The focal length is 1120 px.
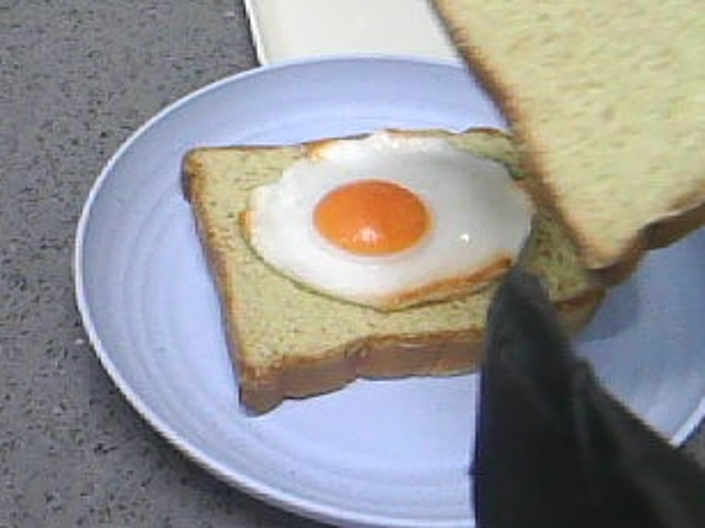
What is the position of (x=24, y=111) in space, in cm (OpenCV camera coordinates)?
(-14.6, -6.7, 48.7)

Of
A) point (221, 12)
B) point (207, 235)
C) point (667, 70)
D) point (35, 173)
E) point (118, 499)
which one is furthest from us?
point (221, 12)

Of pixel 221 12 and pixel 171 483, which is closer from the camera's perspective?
pixel 171 483

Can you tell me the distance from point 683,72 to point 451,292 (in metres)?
0.127

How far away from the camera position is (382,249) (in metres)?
0.395

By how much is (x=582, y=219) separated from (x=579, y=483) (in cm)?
19.8

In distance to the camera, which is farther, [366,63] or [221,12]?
[221,12]

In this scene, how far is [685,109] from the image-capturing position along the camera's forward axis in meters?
0.288

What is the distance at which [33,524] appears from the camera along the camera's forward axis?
348 millimetres

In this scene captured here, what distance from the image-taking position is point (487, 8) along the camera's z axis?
0.312m

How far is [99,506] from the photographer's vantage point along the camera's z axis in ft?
1.164

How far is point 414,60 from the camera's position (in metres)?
0.478

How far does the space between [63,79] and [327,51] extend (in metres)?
0.125

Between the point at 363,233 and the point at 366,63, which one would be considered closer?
the point at 363,233

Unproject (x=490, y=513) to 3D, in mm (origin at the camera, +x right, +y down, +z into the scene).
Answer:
(13, 24, 115)

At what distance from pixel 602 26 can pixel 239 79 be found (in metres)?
0.198

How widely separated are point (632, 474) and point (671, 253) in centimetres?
34.6

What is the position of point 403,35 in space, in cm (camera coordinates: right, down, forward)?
(2.5, -11.0, 54.0)

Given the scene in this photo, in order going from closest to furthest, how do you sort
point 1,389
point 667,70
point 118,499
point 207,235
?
1. point 667,70
2. point 118,499
3. point 1,389
4. point 207,235

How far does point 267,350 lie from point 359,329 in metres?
0.032

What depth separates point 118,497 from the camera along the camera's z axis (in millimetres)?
358

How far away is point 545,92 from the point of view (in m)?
0.299

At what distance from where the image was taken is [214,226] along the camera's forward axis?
0.412m
